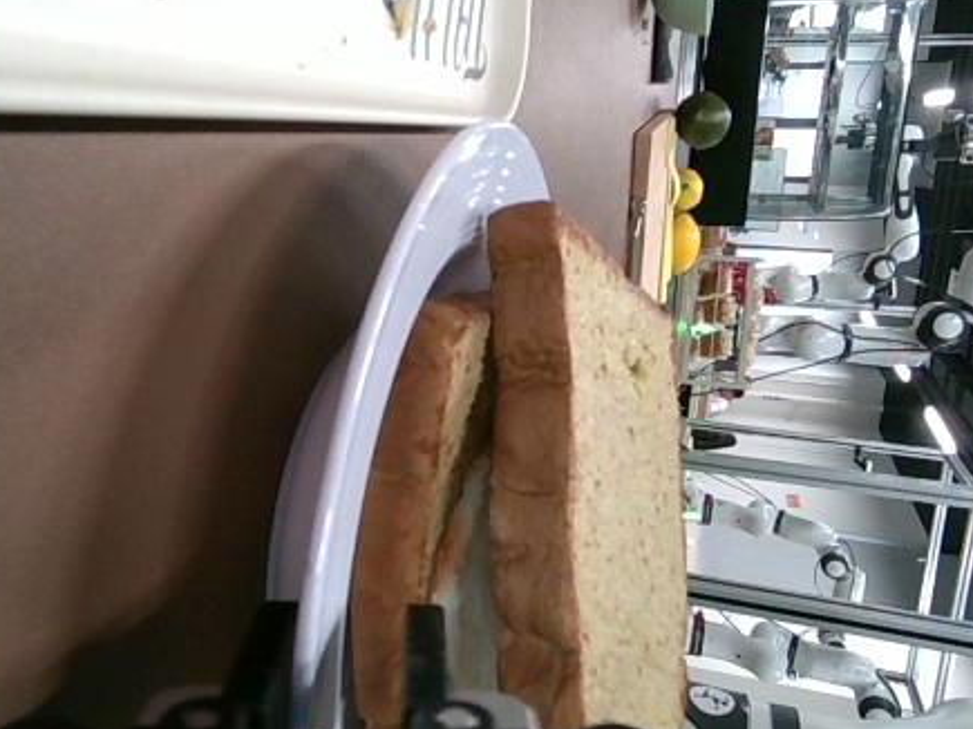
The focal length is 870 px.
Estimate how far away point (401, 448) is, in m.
0.202
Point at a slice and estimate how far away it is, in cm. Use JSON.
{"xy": [428, 446], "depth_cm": 20.2}
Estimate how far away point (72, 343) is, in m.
0.126
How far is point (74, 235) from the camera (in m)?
0.124
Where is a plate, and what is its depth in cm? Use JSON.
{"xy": [486, 168], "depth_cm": 20.5}
